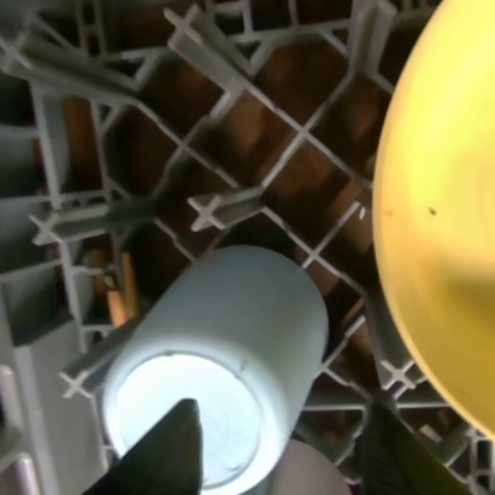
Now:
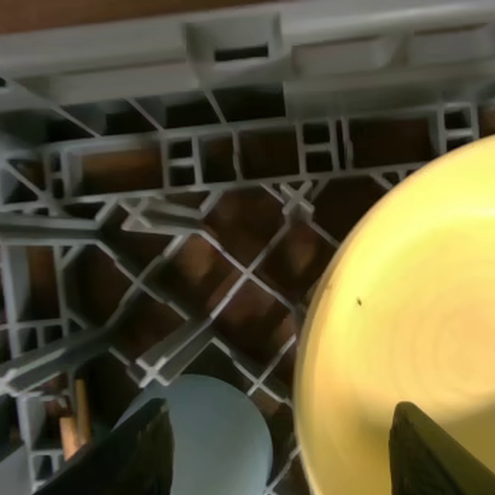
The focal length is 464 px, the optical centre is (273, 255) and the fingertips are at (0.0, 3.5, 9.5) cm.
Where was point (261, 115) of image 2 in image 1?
out of view
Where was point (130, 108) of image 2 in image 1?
out of view
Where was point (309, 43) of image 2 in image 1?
out of view
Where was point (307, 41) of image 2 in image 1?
out of view
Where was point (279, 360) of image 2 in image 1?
[337, 231]
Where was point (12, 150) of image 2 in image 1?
[42, 3]
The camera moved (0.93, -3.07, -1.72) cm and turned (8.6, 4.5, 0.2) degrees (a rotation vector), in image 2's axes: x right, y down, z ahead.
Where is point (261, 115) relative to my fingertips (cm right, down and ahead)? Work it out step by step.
In image 1: out of view, so can't triangulate
Estimated depth: about 22.0 cm
Right of the camera = (x - centre x) * depth / focal length = (261 - 273) * 22.0 / 464 = -0.6 cm
Down from the camera = (y - centre y) * depth / focal length = (115 - 255) * 22.0 / 464 = -6.6 cm
Offset = (right, down, depth) - fingertips = (-0.6, -6.6, 22.0) - (0.0, 3.5, 9.5) = (-0.6, -10.1, 12.5) cm
Would the fingertips close on that exact spot? no
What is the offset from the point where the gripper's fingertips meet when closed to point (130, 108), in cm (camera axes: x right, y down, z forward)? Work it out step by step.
In image 1: out of view, so can't triangulate
Estimated depth: about 22.0 cm
Right of the camera = (x - centre x) * depth / focal length = (130 - 273) * 22.0 / 464 = -6.8 cm
Down from the camera = (y - centre y) * depth / focal length = (108 - 255) * 22.0 / 464 = -7.0 cm
Offset = (right, down, depth) - fingertips = (-6.8, -7.0, 22.0) - (0.0, 3.5, 9.5) = (-6.8, -10.5, 12.5) cm
Would the fingertips close on that exact spot? no
